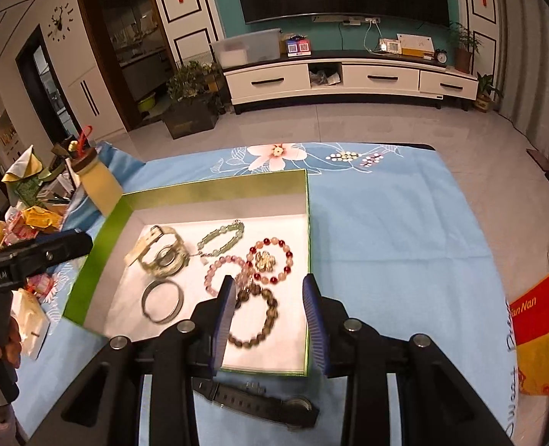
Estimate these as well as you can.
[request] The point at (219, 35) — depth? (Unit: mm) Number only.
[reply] 1411
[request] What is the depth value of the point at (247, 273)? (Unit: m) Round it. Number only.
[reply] 0.26
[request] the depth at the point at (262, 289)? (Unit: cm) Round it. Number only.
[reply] 25
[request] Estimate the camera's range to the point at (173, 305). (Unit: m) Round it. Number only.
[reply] 0.25
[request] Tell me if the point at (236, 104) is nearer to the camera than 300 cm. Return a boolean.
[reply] True
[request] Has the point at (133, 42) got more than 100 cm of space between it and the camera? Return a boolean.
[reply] True
